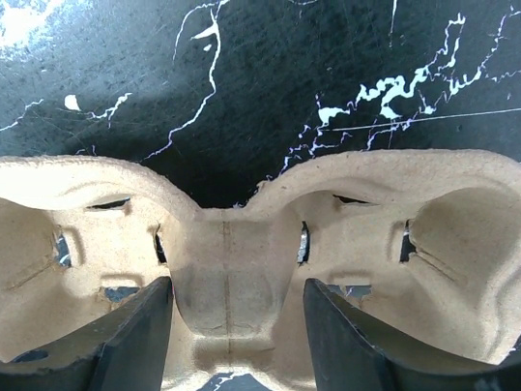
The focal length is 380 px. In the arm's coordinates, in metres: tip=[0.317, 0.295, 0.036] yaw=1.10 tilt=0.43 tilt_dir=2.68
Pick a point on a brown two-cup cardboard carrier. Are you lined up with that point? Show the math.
Brown two-cup cardboard carrier: at (229, 243)
Spot straight below the gripper: (237, 285)
Gap right in the picture ≈ -0.002 m
Gap up in the picture ≈ 0.027 m
Picture right, in the arm's axes = (cos(yaw), sin(yaw)) = (cos(1.10), sin(1.10)) = (0.454, 0.891)
Picture up, in the arm's axes = (-sin(yaw), cos(yaw)) = (-0.891, 0.454)
Move = gap right * picture right + gap up * picture up = -0.002 * (0.454, 0.891) + 0.027 * (-0.891, 0.454) = (-0.025, 0.010) m
Target = tip + move = (0.317, 0.295) + (-0.025, 0.010) = (0.292, 0.305) m
Length of the move = sqrt((-0.025)^2 + 0.010^2) = 0.027 m
Lined up (within 0.02 m)? 0.027 >= 0.02, so no
